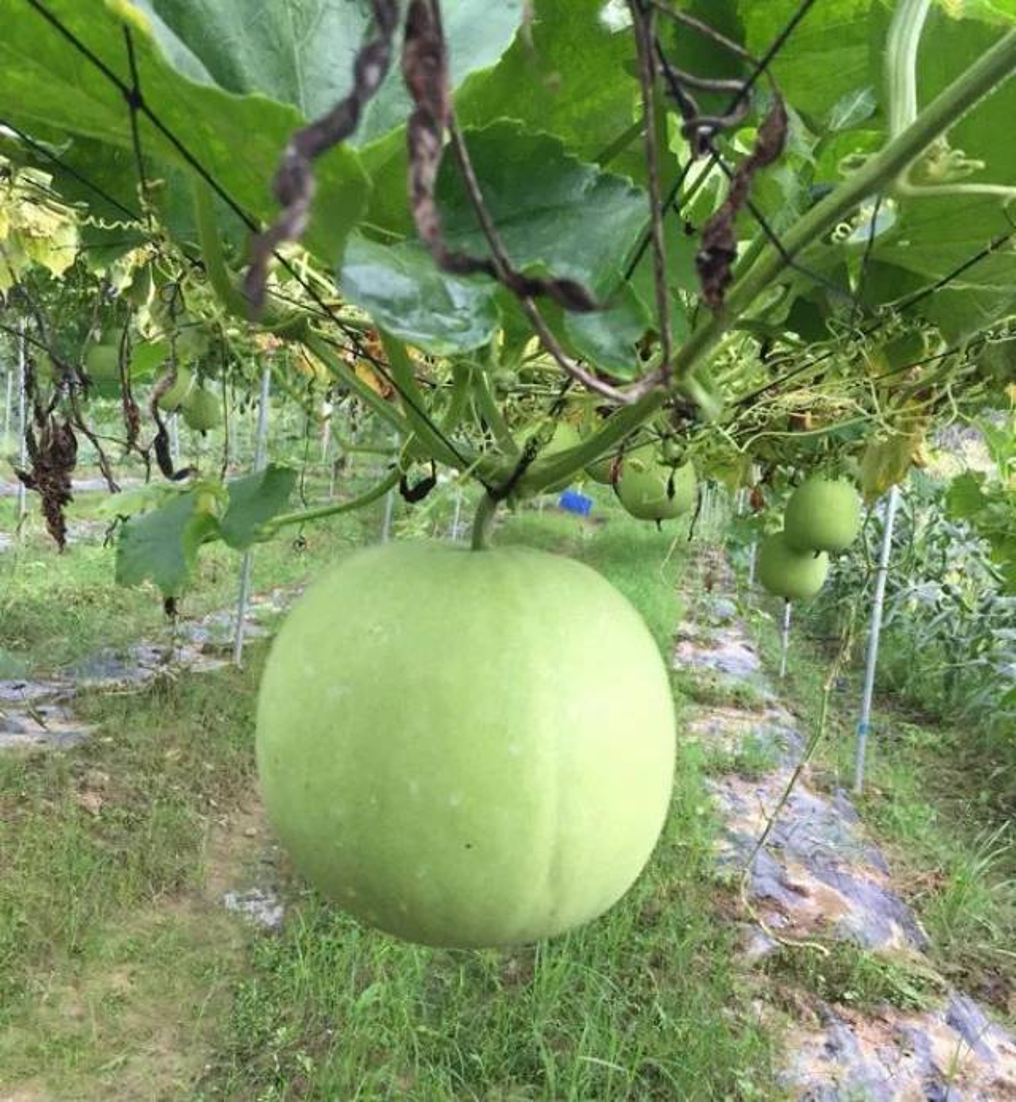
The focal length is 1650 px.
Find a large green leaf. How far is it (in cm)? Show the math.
Location: (524, 223)
Edges: (365, 308), (619, 178)
Apparent size = √((619 − 365)² + (308 − 178)²) = 285 px
Physical size ≈ 18.1 cm
Depth = focal length × physical size / apparent size = 1650 × 18.1 / 285 = 104.8 cm
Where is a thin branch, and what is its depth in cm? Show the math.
Location: (505, 267)
Edges: (448, 118), (616, 404)
Apparent size = √((616 − 448)² + (404 − 118)²) = 332 px
Physical size ≈ 16.2 cm
Depth = focal length × physical size / apparent size = 1650 × 16.2 / 332 = 80.5 cm
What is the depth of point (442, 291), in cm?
101.0
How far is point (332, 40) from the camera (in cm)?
116.8
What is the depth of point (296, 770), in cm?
120.7
